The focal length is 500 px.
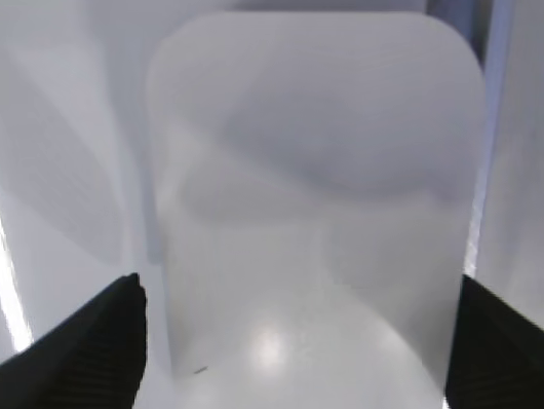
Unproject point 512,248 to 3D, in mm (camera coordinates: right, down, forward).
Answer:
(76, 14, 156)

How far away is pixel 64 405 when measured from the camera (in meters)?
0.084

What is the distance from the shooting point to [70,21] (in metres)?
0.131

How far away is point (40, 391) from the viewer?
0.251 feet

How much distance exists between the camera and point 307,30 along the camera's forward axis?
0.099 metres

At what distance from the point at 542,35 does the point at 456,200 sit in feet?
0.187

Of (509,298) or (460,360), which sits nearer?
(460,360)

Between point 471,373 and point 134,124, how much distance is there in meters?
0.104

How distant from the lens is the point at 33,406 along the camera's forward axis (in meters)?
0.074

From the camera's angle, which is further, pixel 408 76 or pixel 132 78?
pixel 132 78

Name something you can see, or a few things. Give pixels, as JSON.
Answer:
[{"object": "eraser", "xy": [316, 209]}]

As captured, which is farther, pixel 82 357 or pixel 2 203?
pixel 2 203

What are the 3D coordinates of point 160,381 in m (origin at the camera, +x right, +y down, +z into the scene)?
(-0.039, 0.062, 0.181)

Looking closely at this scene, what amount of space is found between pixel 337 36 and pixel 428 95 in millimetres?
22

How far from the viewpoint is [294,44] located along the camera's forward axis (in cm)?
10.0

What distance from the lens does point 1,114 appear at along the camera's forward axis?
0.468 feet

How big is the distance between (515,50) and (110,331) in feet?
0.394

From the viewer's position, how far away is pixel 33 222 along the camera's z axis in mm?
156
